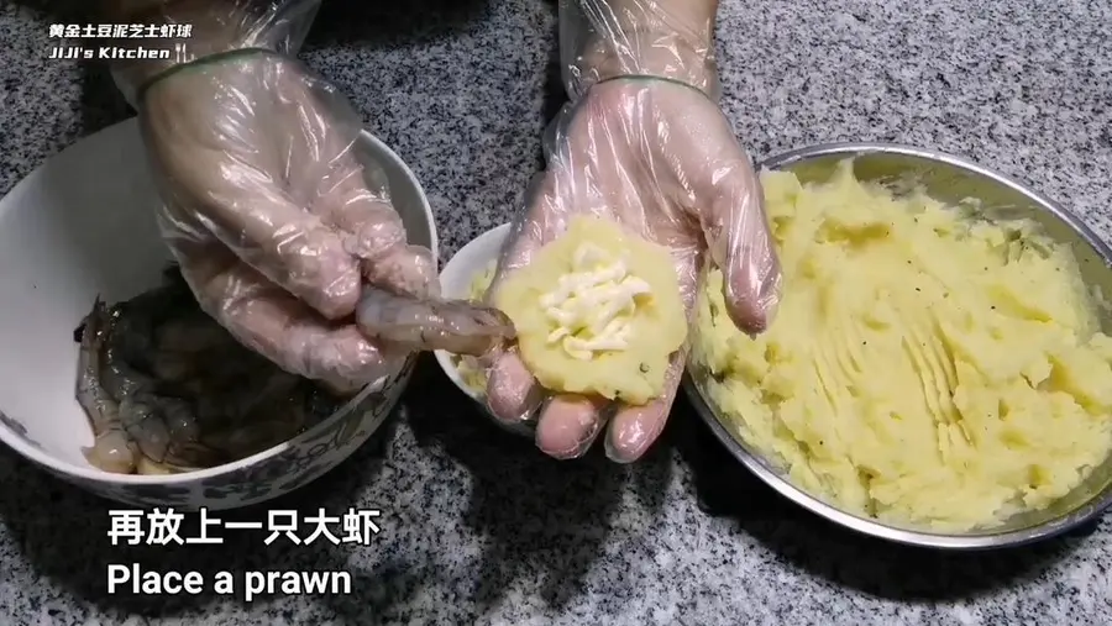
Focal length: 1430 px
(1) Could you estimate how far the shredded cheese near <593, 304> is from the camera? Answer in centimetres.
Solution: 65.6 cm
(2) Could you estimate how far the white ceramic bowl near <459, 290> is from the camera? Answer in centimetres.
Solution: 74.7 cm
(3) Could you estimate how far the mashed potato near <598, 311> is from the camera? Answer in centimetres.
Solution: 65.6 cm
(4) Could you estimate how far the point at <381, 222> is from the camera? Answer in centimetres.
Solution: 63.4 cm
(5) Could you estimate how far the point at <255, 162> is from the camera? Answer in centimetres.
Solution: 64.7 cm
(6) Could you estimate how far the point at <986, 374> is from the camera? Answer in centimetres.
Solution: 71.9 cm
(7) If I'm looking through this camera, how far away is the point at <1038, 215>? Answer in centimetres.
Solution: 77.8 cm
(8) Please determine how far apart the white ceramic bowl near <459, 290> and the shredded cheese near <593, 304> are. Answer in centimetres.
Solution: 11.3 cm
